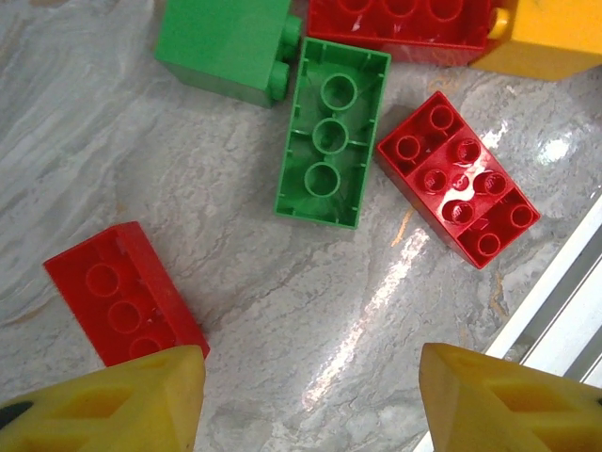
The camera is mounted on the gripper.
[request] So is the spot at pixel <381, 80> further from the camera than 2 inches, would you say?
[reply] yep
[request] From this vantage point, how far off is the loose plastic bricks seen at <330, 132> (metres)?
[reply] approximately 0.142 metres
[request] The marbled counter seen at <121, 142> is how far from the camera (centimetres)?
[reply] approximately 15.3 centimetres
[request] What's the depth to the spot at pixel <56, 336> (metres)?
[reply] approximately 0.162 metres
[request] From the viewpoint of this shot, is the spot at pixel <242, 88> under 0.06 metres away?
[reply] nope
